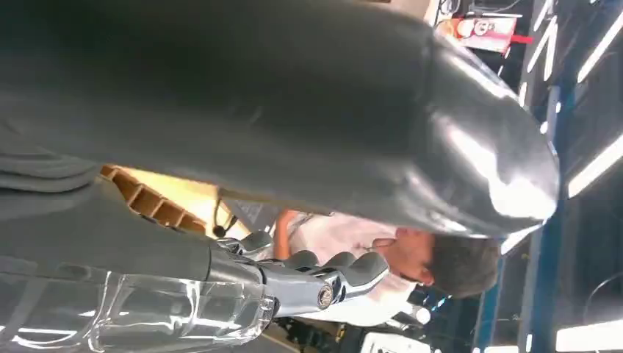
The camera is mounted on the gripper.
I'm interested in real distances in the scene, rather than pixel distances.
How far do you reckon the point at 192,223 is from the point at 602,334? Tell me briefly.
Roughly 3397 mm.
The point at 170,191 to the point at 175,190, how far? Tell me briefly.
It comes to 11 mm.
Check whether the distance from the camera to the point at 194,207 is below 200 mm. (Y/N)
N.
Ranking the point at 602,334 and the point at 192,223 by distance from the camera, which comes out farther? Tell me briefly.
the point at 602,334
Depth of the point at 168,187 from the viewer? Tell me briefly.
Estimated at 459 mm.
depth from camera for the point at 171,183
Tell me briefly.
I'd say 464 mm.
What's the depth to the point at 175,190? Tell me briefly.
Roughly 476 mm.
Would you say the point at 170,191 lies more than 200 mm from where the camera is? (Y/N)
Y.
